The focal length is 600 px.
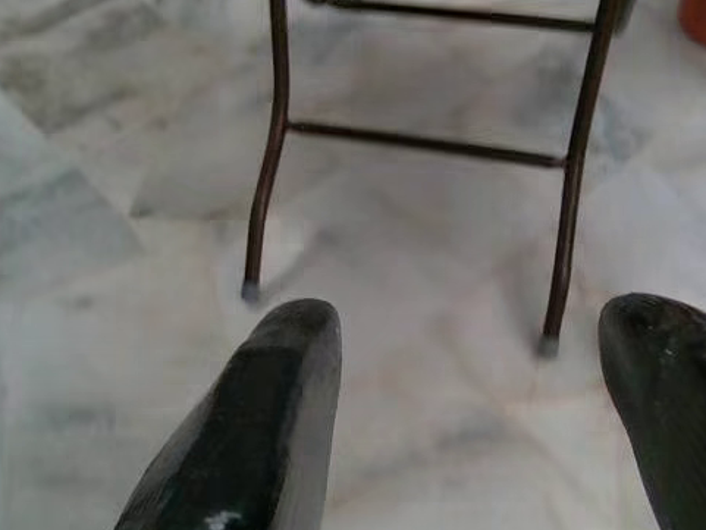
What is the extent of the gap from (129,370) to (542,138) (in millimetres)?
688

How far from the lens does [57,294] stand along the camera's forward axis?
35.87 inches

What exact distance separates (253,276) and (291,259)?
6.7 cm

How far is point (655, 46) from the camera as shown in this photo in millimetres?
924

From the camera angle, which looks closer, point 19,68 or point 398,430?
point 398,430

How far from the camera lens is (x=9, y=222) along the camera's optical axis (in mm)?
978

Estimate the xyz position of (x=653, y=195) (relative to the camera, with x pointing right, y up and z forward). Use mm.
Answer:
(431, 99, 820)

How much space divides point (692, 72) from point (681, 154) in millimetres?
156

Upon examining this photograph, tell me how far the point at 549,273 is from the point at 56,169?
80.2 cm

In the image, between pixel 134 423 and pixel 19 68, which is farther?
pixel 19 68

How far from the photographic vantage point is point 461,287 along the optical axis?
2.675 ft

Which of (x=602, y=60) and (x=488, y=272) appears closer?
(x=602, y=60)

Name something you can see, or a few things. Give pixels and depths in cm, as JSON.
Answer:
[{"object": "table legs", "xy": [275, 115], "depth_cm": 77.5}]

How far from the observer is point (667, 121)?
0.863m

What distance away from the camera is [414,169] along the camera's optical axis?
2.936 ft

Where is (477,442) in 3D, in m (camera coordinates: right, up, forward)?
(0.154, -0.220, 0.716)

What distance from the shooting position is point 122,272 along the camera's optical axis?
907 millimetres

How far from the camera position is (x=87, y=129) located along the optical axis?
1035mm
